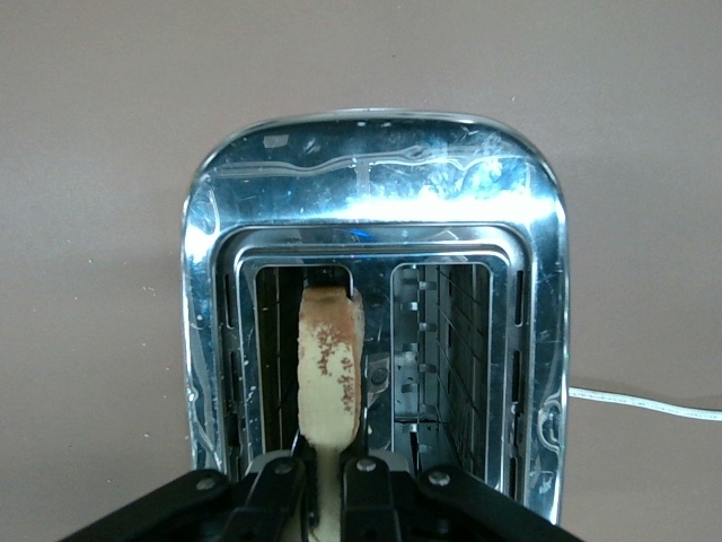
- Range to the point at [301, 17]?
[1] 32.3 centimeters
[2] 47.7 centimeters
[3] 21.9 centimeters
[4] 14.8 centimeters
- 1
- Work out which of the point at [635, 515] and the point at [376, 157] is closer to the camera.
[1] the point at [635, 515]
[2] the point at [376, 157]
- 2
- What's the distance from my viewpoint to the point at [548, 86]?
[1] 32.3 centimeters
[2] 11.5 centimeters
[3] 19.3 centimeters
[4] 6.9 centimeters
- 1
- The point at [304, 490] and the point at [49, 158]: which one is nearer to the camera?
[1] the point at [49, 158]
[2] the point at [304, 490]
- 2
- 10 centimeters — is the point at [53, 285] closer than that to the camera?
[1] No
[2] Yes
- 1
